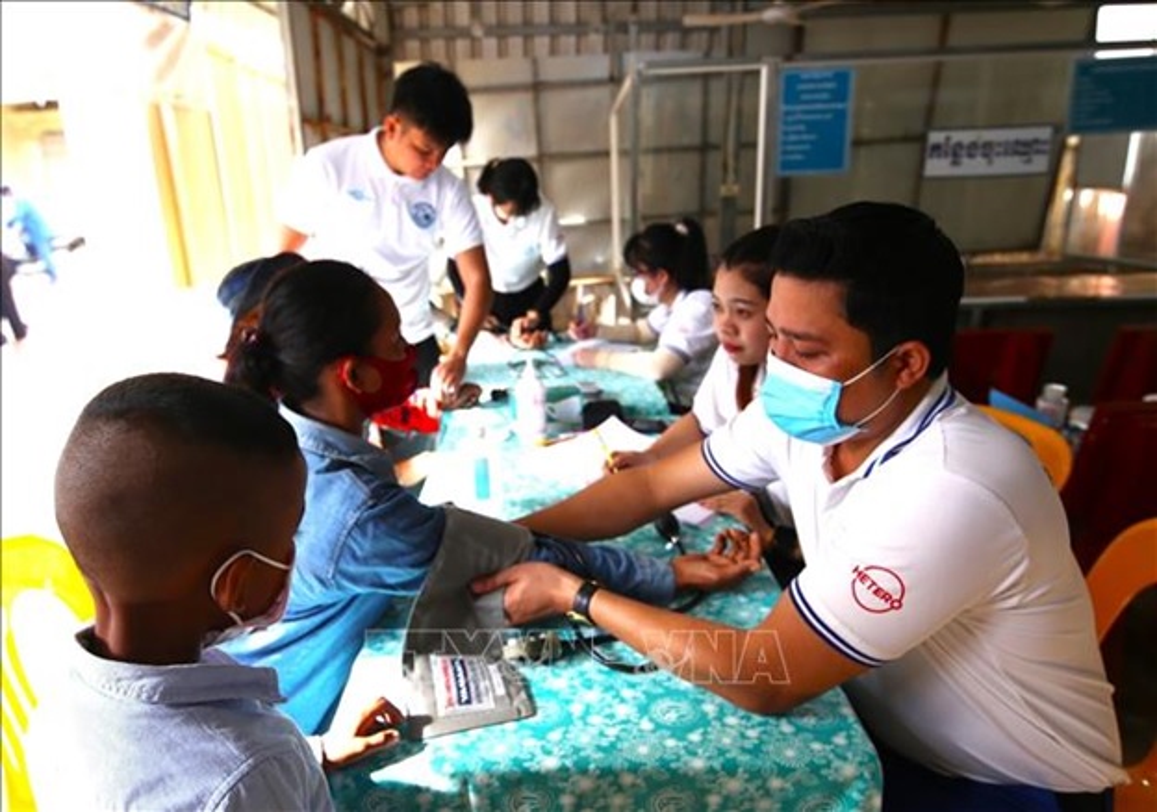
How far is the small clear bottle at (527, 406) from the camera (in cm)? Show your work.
Endpoints: (526, 359), (533, 445)
Physical size ≈ 24.4 cm
Apparent size = √((533 - 526)² + (445 - 359)²) = 86 px
Focal length ≈ 740 px
Depth = focal length · physical size / apparent size = 740 · 24.4 / 86 = 210.0 cm
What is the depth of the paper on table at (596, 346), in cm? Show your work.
Endpoints: (555, 358), (644, 347)
Physical size ≈ 37.3 cm
Apparent size = √((644 - 555)² + (358 - 347)²) = 90 px
Depth = focal length · physical size / apparent size = 740 · 37.3 / 90 = 306.7 cm
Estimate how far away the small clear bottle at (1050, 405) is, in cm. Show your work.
Endpoints: (1055, 382), (1055, 427)
Physical size ≈ 14.3 cm
Apparent size = 427 - 382 = 45 px
Depth = focal length · physical size / apparent size = 740 · 14.3 / 45 = 235.2 cm
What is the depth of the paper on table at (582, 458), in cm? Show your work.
Endpoints: (544, 478), (649, 435)
Physical size ≈ 29.1 cm
Apparent size = √((649 - 544)² + (478 - 435)²) = 113 px
Depth = focal length · physical size / apparent size = 740 · 29.1 / 113 = 190.6 cm
